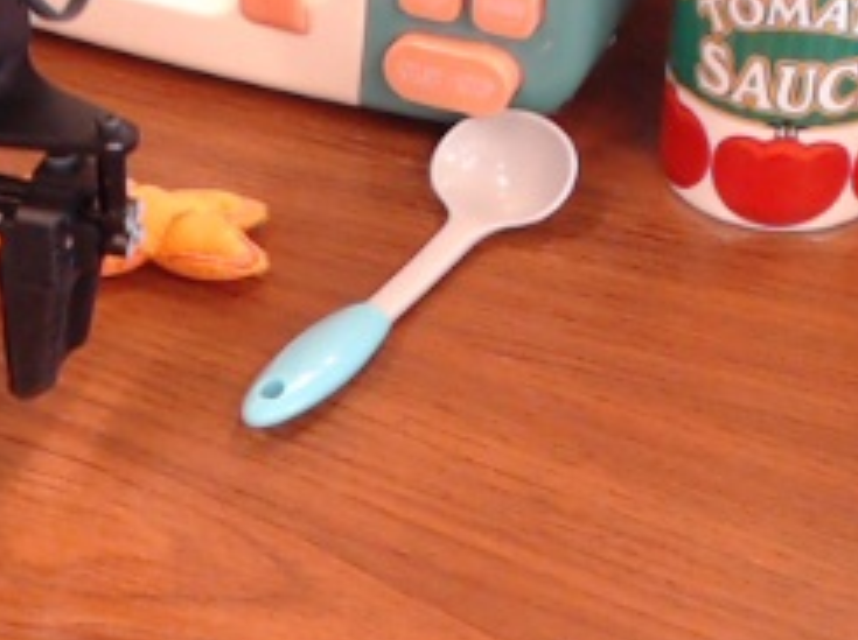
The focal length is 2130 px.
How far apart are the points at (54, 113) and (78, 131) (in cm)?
1.0
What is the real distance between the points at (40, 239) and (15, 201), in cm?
1.2
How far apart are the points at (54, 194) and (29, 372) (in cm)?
4.4
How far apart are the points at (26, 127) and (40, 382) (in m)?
0.060
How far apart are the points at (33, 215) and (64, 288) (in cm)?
1.8
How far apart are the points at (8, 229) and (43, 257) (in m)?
0.009
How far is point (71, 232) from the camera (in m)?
0.457
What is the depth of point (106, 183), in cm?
45.3
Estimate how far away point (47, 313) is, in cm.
46.4
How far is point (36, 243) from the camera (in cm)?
45.3
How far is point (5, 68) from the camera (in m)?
0.467
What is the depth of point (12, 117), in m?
0.449
